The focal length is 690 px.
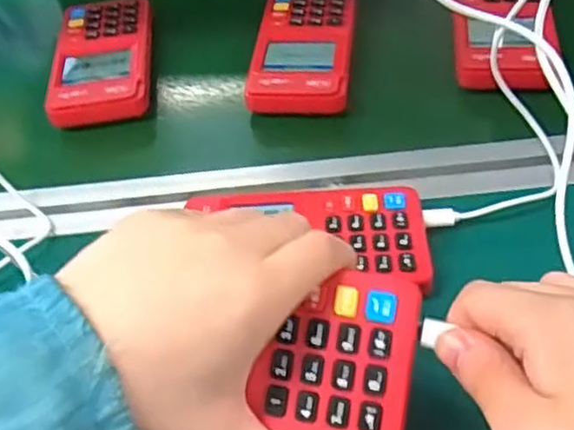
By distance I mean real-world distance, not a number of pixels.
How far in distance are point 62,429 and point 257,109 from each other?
11.84 inches

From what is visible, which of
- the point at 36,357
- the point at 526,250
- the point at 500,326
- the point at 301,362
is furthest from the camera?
the point at 526,250

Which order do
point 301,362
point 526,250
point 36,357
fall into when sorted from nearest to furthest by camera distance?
point 36,357
point 301,362
point 526,250

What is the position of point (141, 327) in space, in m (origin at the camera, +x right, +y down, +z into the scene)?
(-0.050, 0.039, 0.239)

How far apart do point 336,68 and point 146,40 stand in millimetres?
155

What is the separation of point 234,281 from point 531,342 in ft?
0.35

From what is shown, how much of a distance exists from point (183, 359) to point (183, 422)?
0.02 meters

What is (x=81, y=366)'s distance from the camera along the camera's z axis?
22.7cm

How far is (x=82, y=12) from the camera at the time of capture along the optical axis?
1.866ft

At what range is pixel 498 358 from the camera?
0.820 feet

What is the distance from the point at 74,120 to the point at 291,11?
18.2cm

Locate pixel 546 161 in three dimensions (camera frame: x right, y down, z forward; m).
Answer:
(0.160, -0.033, 0.421)

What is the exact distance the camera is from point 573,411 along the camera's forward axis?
219 mm

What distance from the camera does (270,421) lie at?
27.2cm

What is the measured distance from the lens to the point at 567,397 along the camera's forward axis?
8.69 inches

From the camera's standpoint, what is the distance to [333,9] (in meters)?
0.53

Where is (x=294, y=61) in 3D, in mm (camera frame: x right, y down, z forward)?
(6, -109, 490)

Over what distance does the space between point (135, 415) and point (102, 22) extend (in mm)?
398

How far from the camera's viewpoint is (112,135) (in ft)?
1.71

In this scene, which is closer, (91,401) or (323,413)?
(91,401)

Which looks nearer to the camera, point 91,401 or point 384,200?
point 91,401

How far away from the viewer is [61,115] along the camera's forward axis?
19.32 inches

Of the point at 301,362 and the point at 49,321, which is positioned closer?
the point at 49,321
